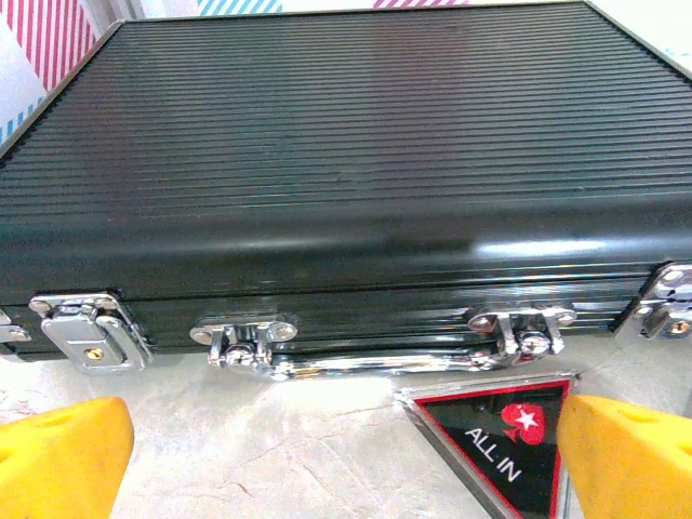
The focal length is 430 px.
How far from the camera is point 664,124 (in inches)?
6.15

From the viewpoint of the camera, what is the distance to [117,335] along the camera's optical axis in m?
0.138

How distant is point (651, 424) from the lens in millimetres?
75

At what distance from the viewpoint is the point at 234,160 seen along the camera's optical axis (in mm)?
151

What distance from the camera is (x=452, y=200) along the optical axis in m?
0.131

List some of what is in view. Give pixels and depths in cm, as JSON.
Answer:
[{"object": "black case", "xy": [346, 142], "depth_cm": 15.6}]

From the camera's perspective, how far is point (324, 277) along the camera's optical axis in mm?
127

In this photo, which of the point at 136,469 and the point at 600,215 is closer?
the point at 600,215

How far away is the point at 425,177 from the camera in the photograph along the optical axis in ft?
0.458

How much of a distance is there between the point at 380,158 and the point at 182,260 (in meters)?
0.074

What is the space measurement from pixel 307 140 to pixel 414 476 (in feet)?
0.408

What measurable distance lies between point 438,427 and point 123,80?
0.206 metres

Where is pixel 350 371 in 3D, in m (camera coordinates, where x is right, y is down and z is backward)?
(0.004, 0.042, -0.163)

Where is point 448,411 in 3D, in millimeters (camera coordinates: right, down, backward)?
(39, 54, -151)

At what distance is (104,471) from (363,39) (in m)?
0.218

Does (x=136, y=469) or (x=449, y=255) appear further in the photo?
(x=136, y=469)

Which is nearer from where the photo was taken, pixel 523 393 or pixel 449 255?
pixel 449 255

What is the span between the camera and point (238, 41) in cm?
22.5
